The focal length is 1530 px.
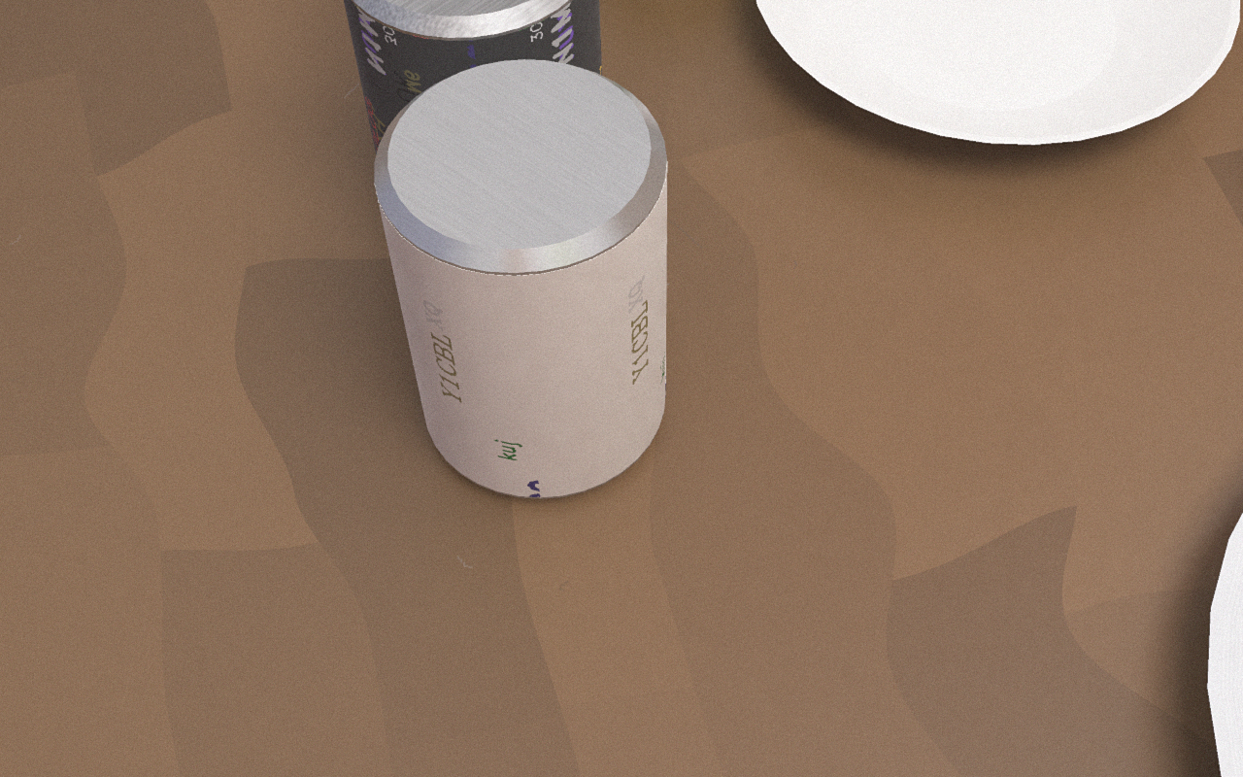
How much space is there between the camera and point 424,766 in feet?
1.327

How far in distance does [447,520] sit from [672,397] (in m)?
0.080

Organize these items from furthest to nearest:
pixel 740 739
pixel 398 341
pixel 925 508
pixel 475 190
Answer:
pixel 398 341, pixel 925 508, pixel 740 739, pixel 475 190

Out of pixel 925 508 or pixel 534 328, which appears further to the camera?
pixel 925 508

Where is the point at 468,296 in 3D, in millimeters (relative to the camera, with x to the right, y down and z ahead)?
(-37, -22, 376)

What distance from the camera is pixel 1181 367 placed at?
18.75 inches

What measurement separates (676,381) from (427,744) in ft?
0.451

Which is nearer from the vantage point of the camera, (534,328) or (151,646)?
(534,328)

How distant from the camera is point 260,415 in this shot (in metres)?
0.472

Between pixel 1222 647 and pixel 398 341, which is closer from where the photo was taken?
pixel 1222 647

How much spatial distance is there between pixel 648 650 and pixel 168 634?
0.134 meters

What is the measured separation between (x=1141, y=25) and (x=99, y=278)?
0.377 m

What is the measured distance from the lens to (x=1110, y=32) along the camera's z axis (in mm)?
561

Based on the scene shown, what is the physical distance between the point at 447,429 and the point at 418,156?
0.089 metres

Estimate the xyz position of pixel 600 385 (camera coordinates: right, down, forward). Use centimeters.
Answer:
(-0.6, -0.1, 41.1)

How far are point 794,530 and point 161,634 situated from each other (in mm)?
182

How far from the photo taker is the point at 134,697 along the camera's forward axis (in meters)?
0.418

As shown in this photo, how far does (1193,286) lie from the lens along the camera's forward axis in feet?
1.625

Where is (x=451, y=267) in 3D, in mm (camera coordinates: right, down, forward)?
(-41, -29, 369)

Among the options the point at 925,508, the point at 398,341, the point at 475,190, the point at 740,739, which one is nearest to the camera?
the point at 475,190

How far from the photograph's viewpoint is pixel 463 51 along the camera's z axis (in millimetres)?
419

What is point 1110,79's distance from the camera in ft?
1.781

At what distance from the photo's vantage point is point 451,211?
372mm
